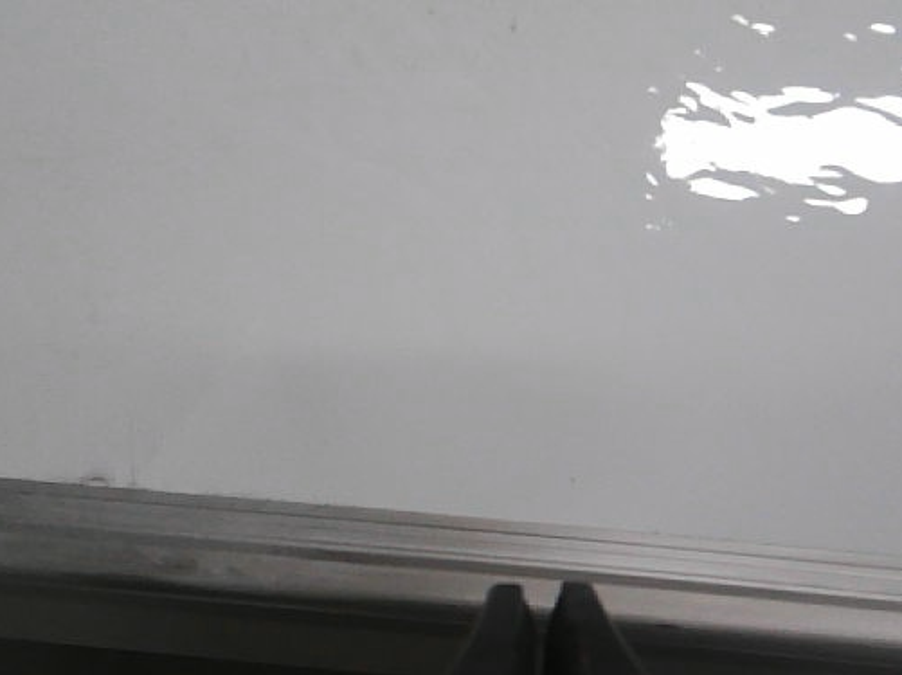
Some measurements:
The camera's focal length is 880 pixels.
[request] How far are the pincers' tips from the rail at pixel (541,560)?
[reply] 6.8 cm
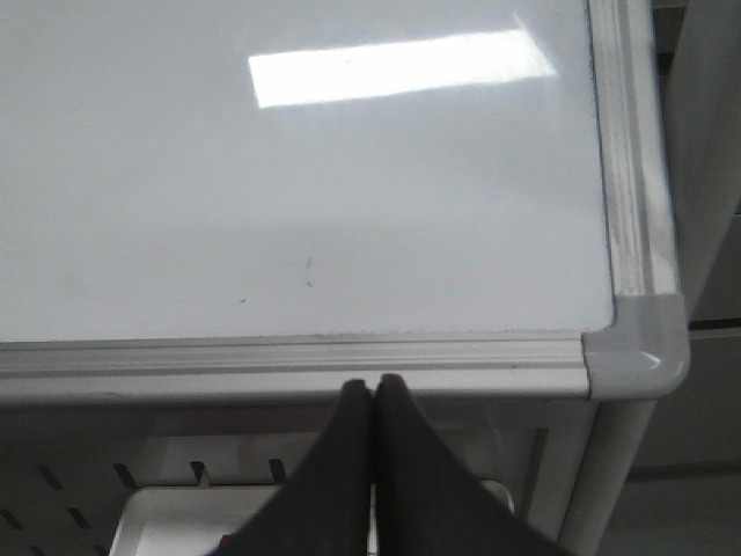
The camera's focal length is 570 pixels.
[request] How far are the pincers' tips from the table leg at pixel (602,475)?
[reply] 20.4 cm
